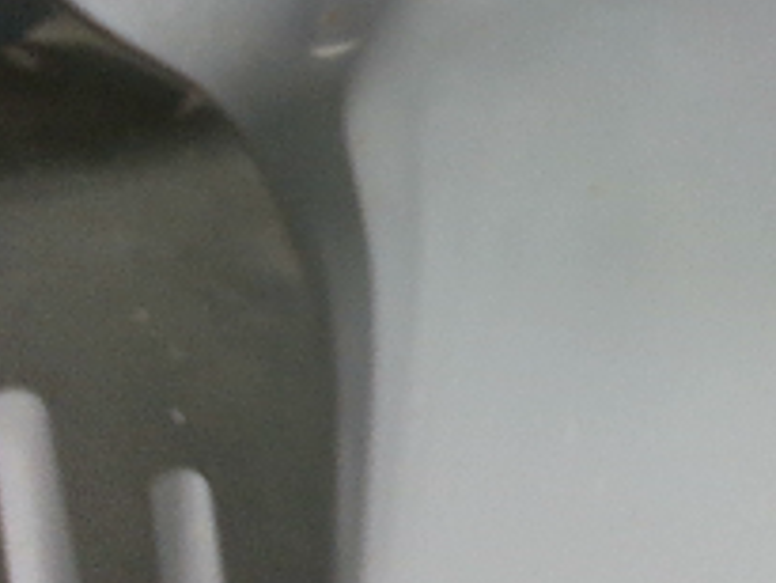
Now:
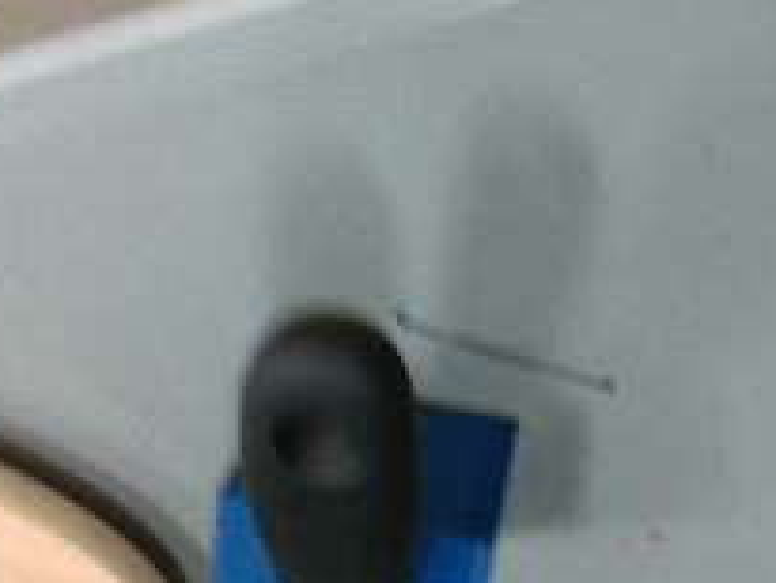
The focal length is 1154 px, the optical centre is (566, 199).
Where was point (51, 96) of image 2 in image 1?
out of view
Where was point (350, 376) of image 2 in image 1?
out of view
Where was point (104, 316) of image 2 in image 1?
out of view
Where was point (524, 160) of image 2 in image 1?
out of view
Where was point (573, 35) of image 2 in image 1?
out of view
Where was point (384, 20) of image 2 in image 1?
out of view
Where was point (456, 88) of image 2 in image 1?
out of view
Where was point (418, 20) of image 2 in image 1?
out of view
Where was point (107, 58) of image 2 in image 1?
out of view
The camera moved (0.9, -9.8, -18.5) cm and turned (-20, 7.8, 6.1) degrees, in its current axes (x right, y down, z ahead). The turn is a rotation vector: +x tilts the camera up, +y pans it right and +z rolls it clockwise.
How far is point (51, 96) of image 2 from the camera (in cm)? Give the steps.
In image 1: out of view, so can't triangulate
Depth ≈ 20.5 cm
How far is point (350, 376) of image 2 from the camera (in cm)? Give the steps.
In image 1: out of view, so can't triangulate
Depth ≈ 14.8 cm
